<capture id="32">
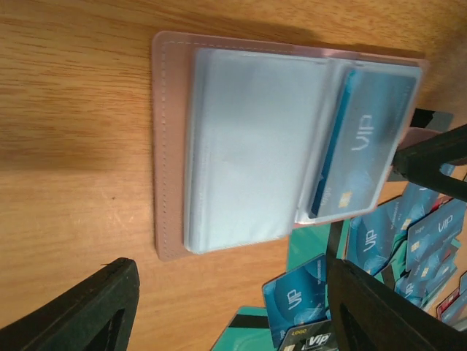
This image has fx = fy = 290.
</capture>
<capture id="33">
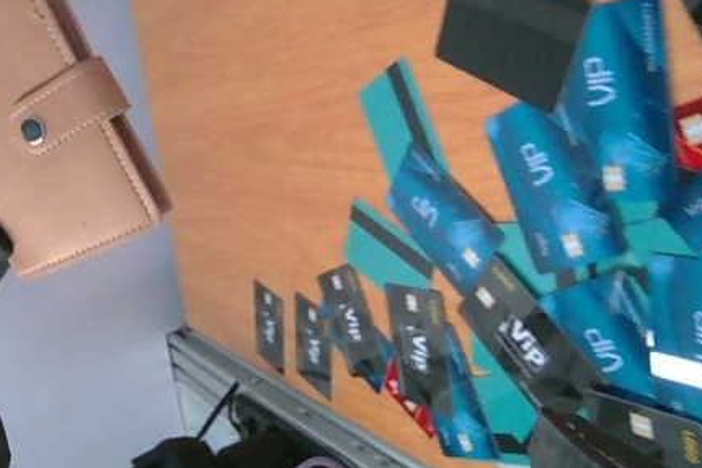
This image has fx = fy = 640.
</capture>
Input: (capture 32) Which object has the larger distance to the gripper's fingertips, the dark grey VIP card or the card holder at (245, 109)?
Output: The dark grey VIP card
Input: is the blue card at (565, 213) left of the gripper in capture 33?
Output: No
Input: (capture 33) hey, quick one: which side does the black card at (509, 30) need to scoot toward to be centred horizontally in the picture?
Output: Left
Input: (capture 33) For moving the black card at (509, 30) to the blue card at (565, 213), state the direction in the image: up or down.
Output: Down
